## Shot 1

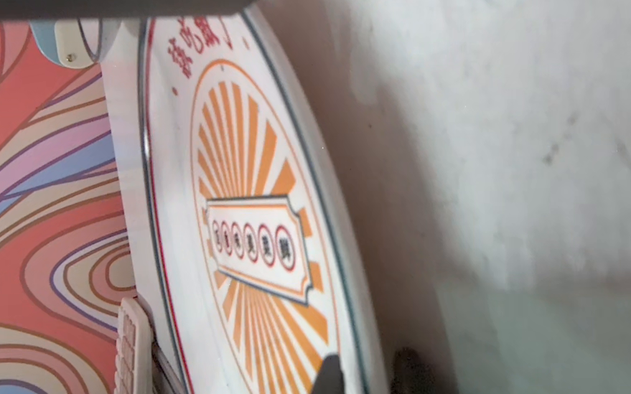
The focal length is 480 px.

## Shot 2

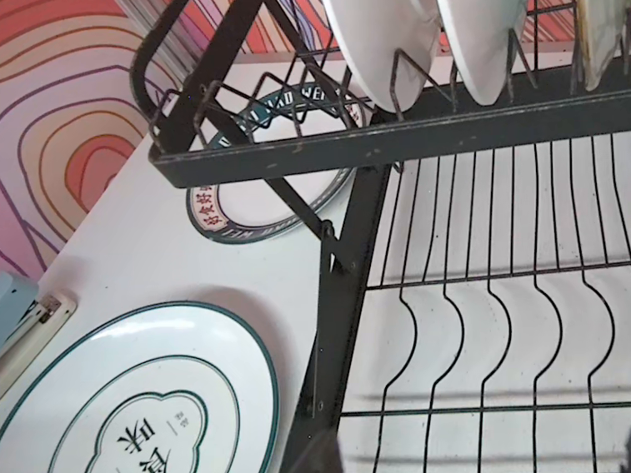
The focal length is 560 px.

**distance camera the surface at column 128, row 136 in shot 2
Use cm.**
85.0 cm.

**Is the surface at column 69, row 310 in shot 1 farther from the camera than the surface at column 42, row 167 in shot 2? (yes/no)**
No.

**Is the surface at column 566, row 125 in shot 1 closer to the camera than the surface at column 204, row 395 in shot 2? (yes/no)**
Yes.

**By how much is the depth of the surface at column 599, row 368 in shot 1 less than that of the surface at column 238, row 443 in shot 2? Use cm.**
41.8 cm.

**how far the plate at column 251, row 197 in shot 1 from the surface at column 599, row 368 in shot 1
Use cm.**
10.2 cm.

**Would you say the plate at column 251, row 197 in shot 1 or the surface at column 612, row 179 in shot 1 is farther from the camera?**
The plate at column 251, row 197 in shot 1.

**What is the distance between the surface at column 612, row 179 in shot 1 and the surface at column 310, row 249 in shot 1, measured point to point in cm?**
7.5 cm.

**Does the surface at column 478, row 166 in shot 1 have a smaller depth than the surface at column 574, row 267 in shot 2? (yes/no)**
Yes.

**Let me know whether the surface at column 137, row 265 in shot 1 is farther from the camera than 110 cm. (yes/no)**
No.

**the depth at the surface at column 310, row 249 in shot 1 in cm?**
11.9 cm.

